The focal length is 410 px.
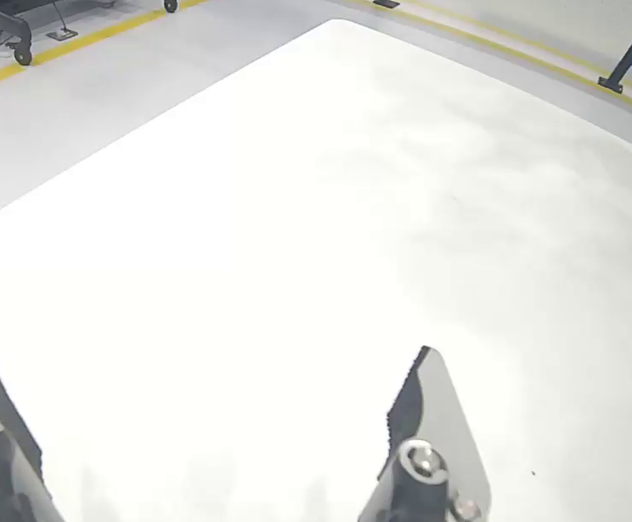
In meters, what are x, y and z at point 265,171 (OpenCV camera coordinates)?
(-0.048, -0.085, 0.405)

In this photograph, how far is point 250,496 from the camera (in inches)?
7.82

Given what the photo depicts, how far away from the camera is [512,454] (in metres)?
0.270

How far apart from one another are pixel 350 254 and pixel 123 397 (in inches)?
8.43

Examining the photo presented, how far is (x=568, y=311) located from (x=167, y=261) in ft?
1.081

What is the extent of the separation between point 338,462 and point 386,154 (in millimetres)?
341

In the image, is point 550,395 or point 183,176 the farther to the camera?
point 183,176

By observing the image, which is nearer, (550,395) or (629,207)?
(550,395)

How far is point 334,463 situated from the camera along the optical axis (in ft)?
0.745

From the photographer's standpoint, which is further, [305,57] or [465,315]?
[305,57]

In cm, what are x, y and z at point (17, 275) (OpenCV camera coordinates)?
(-20.4, 0.6, 24.6)

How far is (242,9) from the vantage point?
258.4cm

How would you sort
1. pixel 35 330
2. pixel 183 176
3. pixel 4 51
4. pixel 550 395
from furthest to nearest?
pixel 4 51, pixel 183 176, pixel 550 395, pixel 35 330

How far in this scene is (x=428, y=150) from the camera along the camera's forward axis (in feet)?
1.659

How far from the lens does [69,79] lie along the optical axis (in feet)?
5.489

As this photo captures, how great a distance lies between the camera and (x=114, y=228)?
30.2 cm

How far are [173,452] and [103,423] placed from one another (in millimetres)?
44

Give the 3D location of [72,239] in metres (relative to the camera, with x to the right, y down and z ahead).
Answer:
(-0.181, -0.020, 0.282)

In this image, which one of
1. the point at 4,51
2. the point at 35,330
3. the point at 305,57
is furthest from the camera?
the point at 4,51

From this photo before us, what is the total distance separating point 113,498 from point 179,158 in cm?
30.4

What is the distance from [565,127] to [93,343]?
0.663 meters

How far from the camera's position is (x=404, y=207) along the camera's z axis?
0.423m

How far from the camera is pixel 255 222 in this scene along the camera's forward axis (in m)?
0.351
